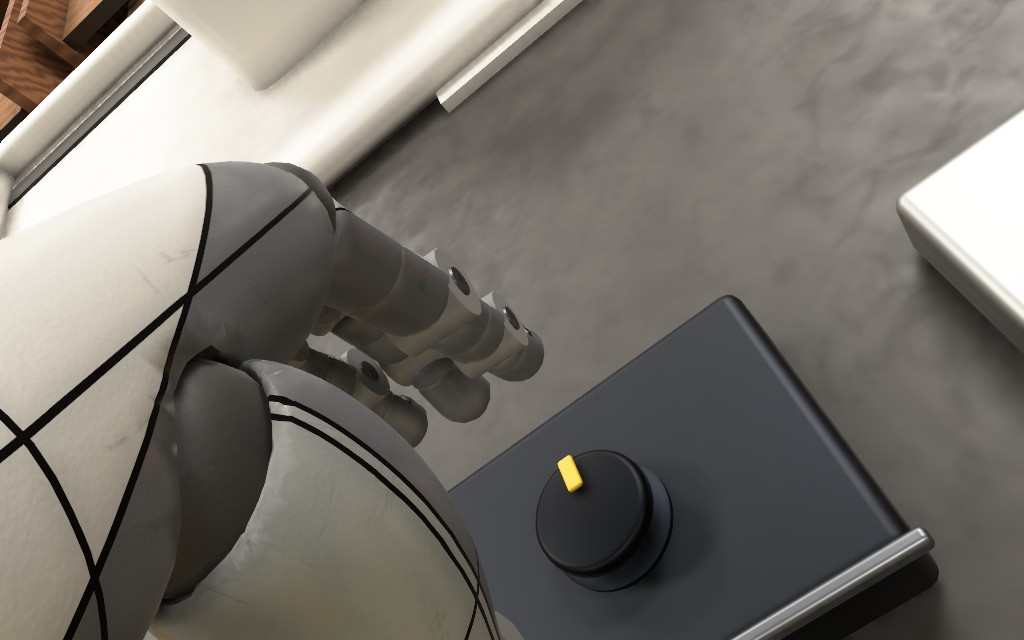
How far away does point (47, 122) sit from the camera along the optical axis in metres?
1.275

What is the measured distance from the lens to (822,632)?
0.367 metres

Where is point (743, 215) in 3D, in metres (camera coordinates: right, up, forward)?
(0.142, 0.064, 0.537)

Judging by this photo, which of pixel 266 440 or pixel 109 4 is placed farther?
pixel 109 4

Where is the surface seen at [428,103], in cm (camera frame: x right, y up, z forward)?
(-7.7, 20.0, 81.2)

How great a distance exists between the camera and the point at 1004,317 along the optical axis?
1.244 feet

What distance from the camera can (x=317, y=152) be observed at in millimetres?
813

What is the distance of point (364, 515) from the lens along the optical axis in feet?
0.288

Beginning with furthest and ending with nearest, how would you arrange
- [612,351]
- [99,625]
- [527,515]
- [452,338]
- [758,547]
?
[612,351] → [527,515] → [758,547] → [452,338] → [99,625]

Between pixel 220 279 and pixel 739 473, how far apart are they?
1.093ft

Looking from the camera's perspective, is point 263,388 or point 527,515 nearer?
point 263,388

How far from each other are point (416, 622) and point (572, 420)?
37.3cm

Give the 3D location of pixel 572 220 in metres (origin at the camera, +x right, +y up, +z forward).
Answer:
(0.043, 0.071, 0.624)

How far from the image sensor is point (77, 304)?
0.077 m

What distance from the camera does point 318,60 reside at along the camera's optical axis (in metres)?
0.903

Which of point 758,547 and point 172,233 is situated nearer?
point 172,233

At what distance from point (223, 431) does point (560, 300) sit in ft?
1.683

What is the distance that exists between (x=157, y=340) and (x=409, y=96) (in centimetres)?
74.3

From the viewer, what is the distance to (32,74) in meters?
2.177

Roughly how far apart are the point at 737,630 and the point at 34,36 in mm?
2393

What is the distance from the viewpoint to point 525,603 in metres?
0.423

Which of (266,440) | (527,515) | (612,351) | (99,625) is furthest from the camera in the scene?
(612,351)

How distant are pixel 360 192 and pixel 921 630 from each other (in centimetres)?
59.7
